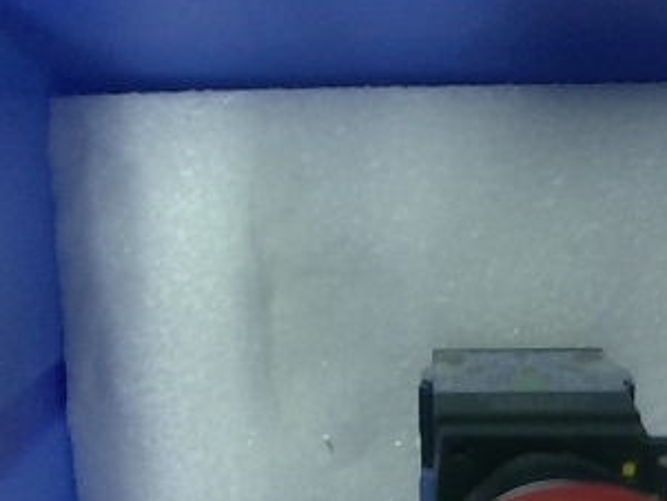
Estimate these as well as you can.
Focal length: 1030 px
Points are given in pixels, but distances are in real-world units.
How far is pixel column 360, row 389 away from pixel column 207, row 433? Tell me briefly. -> Approximately 3.1 cm.
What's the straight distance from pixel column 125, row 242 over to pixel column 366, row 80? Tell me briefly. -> Estimated: 5.5 cm.
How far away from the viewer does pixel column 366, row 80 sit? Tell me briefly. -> It's 19.3 cm away.
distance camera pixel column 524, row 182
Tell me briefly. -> Around 19.1 cm.
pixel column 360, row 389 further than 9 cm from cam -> Yes.
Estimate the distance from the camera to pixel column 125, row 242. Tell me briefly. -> It's about 19.9 cm away.
